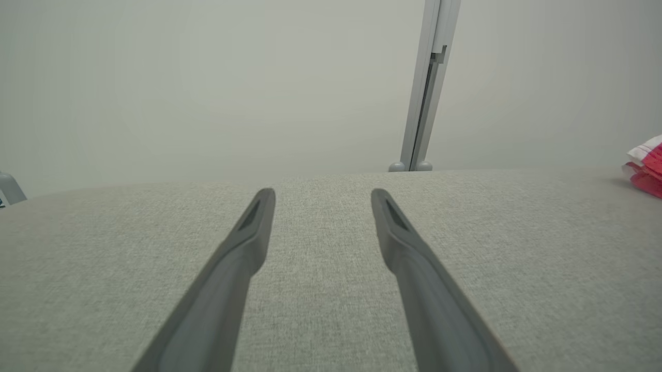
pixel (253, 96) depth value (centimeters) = 53.1
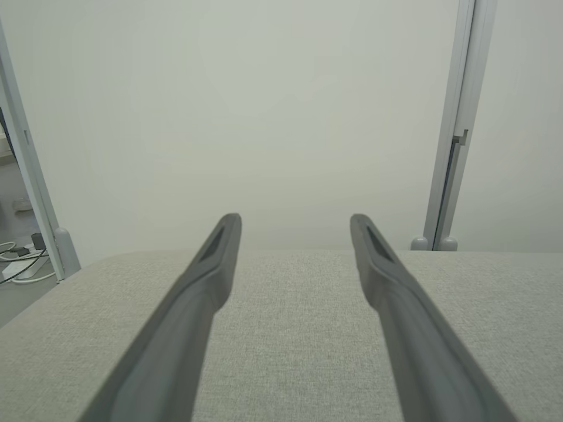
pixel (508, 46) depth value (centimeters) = 51.0
